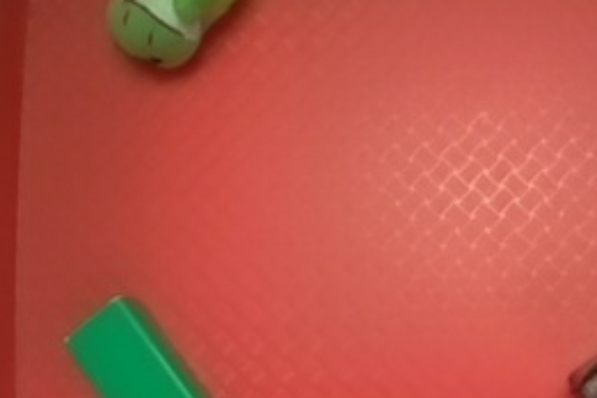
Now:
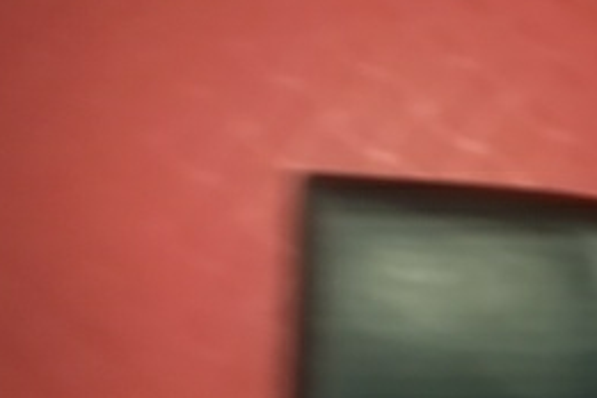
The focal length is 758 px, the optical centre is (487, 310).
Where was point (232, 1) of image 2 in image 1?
out of view
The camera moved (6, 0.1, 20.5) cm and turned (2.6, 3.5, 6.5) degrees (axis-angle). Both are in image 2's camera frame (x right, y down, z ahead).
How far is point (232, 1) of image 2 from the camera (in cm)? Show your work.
Match in image 1: out of view, so can't triangulate
Depth by eye ≈ 10.2 cm
